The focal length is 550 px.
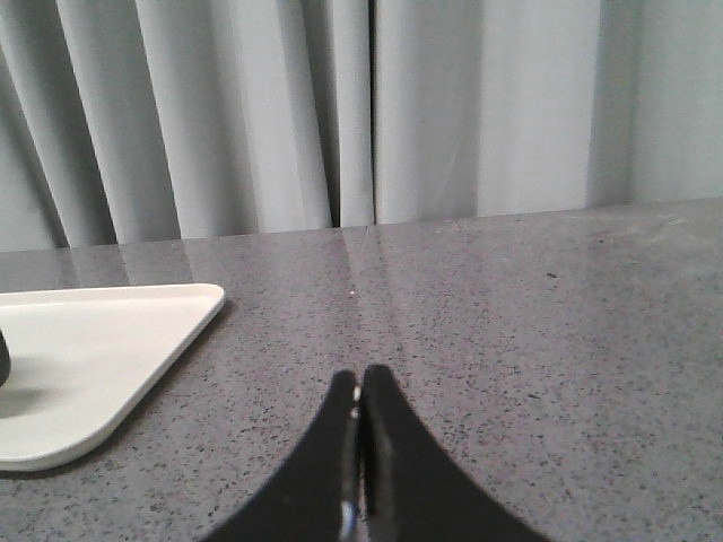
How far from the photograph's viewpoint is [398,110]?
0.608 m

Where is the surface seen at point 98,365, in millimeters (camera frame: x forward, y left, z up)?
(383, 177, -73)

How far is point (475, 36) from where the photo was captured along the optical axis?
0.616 meters

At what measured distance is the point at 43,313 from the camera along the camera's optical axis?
485 mm

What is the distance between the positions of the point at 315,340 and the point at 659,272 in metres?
0.272

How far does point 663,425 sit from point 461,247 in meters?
0.291

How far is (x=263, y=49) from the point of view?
23.75 inches

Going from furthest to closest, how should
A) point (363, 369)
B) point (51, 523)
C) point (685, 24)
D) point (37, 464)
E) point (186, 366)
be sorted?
1. point (685, 24)
2. point (186, 366)
3. point (363, 369)
4. point (37, 464)
5. point (51, 523)

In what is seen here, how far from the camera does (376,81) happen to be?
0.606 meters

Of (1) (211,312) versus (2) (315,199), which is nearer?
(1) (211,312)

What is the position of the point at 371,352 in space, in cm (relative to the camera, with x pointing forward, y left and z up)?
(36.4, -0.8, -6.2)

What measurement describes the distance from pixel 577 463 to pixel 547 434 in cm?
2.2

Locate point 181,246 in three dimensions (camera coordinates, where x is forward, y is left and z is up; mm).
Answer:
(648, 206, 13)

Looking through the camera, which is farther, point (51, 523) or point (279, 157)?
point (279, 157)

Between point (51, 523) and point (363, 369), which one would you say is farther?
point (363, 369)

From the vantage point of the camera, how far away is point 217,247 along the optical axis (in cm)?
62.8

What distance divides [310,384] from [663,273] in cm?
29.0

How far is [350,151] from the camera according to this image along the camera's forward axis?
0.630 m

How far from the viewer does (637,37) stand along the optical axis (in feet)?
1.973

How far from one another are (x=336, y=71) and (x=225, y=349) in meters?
0.349

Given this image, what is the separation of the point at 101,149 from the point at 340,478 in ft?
2.233

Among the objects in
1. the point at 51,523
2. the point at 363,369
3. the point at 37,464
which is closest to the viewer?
the point at 51,523

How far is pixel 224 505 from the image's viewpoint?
248 millimetres
